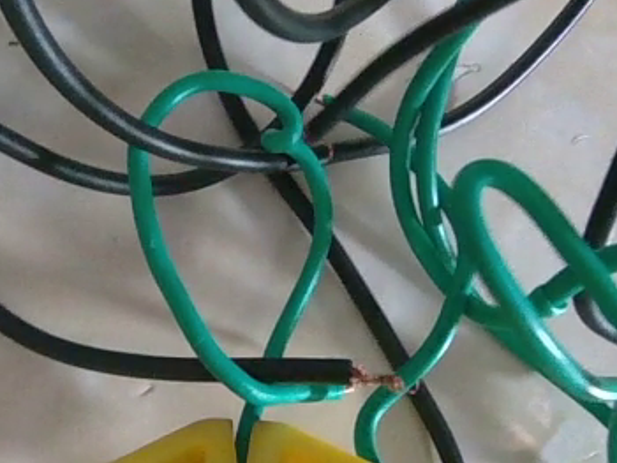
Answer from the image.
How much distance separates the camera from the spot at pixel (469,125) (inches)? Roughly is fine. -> 5 inches
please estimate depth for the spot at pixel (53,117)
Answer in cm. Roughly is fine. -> 10 centimeters
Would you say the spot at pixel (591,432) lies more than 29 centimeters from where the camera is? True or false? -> False
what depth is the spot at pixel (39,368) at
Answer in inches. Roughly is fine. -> 4 inches
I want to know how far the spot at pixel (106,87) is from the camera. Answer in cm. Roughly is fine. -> 11 centimeters
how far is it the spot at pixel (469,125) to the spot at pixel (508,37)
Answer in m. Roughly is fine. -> 0.02 meters
